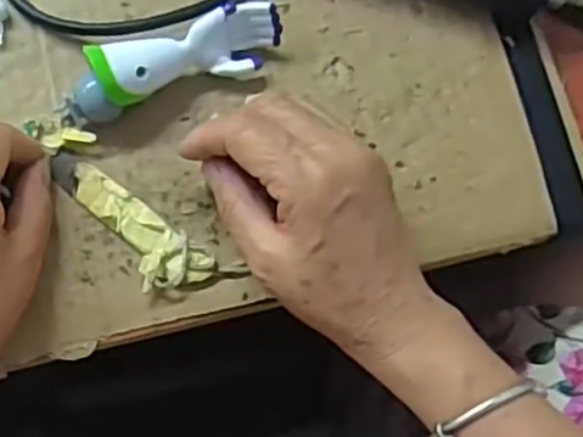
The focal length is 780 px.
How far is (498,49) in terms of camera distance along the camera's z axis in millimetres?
412

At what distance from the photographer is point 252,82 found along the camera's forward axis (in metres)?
0.400

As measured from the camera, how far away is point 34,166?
1.168 ft

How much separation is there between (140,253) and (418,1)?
0.185 meters

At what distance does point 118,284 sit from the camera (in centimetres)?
36.0

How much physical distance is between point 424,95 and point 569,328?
143 millimetres

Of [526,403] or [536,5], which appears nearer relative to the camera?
[526,403]

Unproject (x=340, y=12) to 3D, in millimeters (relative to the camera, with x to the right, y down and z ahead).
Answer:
(21, -100, 411)

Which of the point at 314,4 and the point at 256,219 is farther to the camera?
the point at 314,4

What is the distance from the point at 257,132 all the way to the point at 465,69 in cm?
13.1

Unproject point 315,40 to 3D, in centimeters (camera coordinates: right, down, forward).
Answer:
(0.9, -8.6, 40.6)

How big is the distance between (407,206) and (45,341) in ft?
0.598

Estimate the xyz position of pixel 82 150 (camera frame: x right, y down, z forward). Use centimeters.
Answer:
(-10.3, -3.3, 37.9)

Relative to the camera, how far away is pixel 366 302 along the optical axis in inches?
12.77

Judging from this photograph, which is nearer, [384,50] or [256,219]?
[256,219]

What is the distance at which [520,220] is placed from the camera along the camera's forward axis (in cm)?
38.9

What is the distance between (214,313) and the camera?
36.7 cm

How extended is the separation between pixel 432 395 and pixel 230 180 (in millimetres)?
124

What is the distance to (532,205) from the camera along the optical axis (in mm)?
391

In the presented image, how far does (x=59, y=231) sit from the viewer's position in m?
0.367

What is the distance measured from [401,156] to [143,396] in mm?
550
